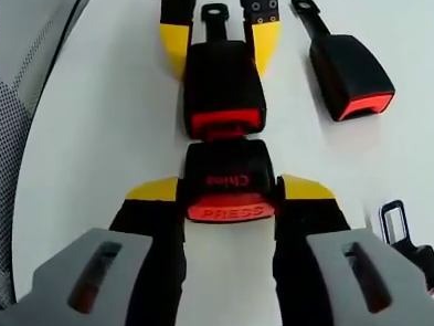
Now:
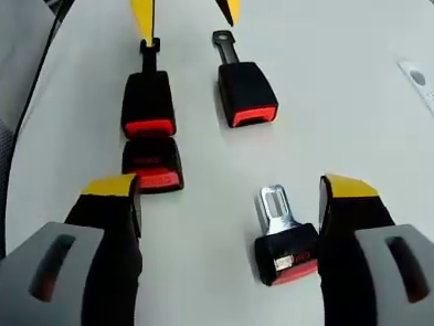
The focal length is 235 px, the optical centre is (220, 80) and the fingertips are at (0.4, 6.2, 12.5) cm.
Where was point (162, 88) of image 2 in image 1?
[246, 64]
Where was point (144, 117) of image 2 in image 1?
[221, 105]
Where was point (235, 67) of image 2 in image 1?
[332, 41]
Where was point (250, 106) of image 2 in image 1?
[363, 93]
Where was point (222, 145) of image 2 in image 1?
[324, 144]
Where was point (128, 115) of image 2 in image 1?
[195, 102]
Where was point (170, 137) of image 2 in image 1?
[256, 137]
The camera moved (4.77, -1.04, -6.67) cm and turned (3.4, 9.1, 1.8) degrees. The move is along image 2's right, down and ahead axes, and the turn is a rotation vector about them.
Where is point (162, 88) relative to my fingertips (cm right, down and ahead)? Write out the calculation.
In image 1: (246, 64)
Lens distortion: small
Corrected for the turn = (246, 64) rotated by (-3.4, -9.1, -1.8) degrees = (208, 78)
Shift in x = 208 − 162 = 46 px
Pixels from centre = 208 − 220 = -12 px
Depth = (focal length × move right − pixels from centre × move ahead) / shift = (235 × 4.77 − (-12) × (-6.67)) / 46 = (1120.95 − 80.04) / 46 = 1040.91 / 46 = 22.6 cm
Right of the camera = (x − centre x) × depth / focal length = (162 − 220) × 22.6 / 235 = -5.6 cm
Down from the camera = (y − centre y) × depth / focal length = (88 − 80) × 22.6 / 235 = 0.8 cm
Offset = (right, down, depth) − fingertips = (-5.6, 0.8, 22.6) − (0.4, 6.2, 12.5) = (-6.0, -5.4, 10.1) cm
Would closing now pinch that exact spot? no
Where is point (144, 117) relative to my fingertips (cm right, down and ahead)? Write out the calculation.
In image 1: (221, 105)
Lens distortion: too large to triangulate
Estimated depth ≈ 19.5 cm
Right of the camera ≈ -6.7 cm
Down from the camera ≈ 3.2 cm
Offset = (right, down, depth) − fingertips = (-6.7, 3.2, 19.5) − (0.4, 6.2, 12.5) = (-7.1, -3.0, 7.0) cm
Would closing now pinch that exact spot? no
